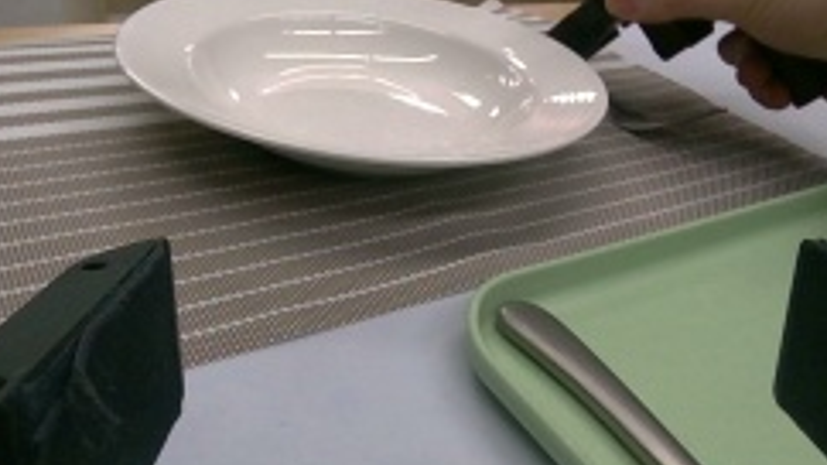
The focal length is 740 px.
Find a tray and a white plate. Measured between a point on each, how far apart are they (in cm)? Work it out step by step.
Tray: at (671, 299), depth ≈ 25.5 cm
White plate: at (374, 80), depth ≈ 37.4 cm
Difference in the image plane ≈ 15.0 cm
Depth difference = 37.4 - 25.5 = 11.9 cm
Distance = √(difference in the image plane² + depth difference²) = √(15.0² + 11.9²) = 19.1 cm
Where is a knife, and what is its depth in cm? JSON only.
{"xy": [531, 326], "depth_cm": 22.1}
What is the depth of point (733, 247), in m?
0.289
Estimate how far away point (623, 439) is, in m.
0.194
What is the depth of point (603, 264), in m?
0.255
